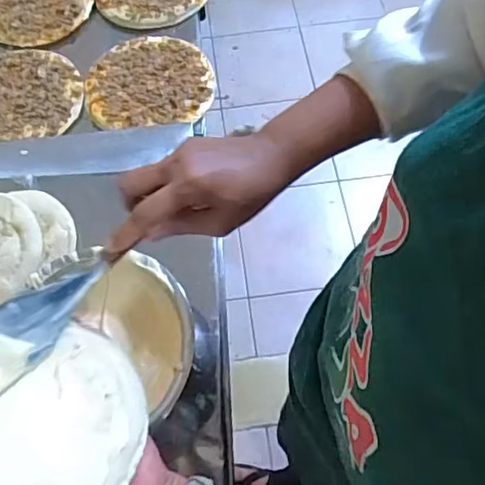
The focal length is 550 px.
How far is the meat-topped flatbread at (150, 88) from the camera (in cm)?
88.7
